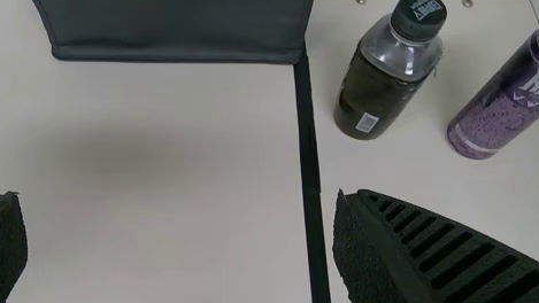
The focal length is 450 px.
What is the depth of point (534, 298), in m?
0.071
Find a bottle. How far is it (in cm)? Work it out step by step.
Pixel: (399, 52)
Edge pixels: (360, 42), (418, 86)
Size in the image = √((418 - 360)² + (86 - 42)²) = 73 px
True size ≈ 6.5 cm
Depth = focal length × true size / size in the image = 450 × 6.5 / 73 = 40.1 cm
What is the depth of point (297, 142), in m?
0.498
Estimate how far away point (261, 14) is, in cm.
48.4
